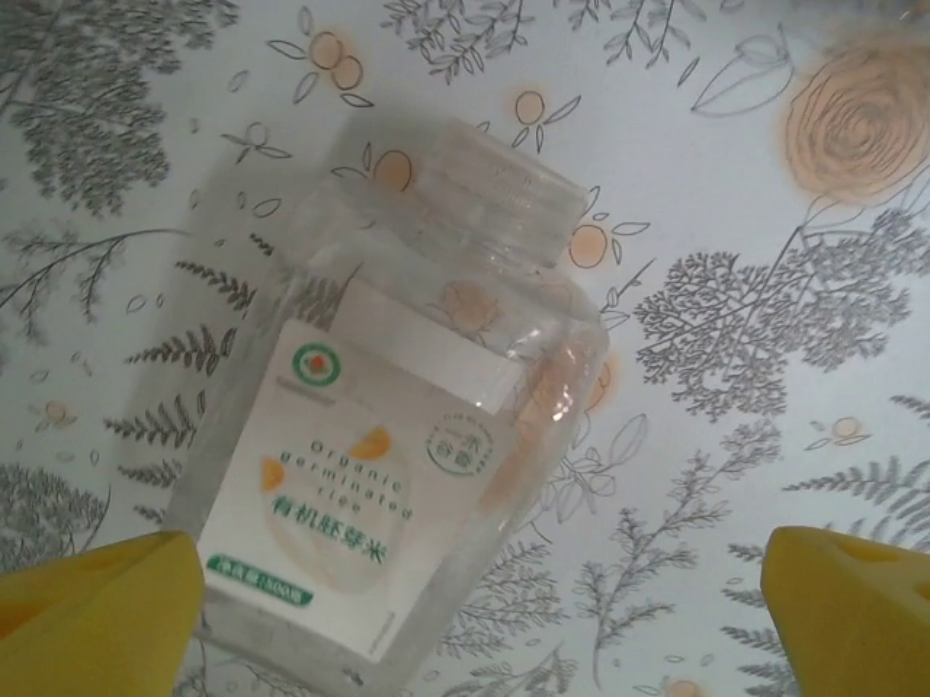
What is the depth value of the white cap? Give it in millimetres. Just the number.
164
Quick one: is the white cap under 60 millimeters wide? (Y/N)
Y
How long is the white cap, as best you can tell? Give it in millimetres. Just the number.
48
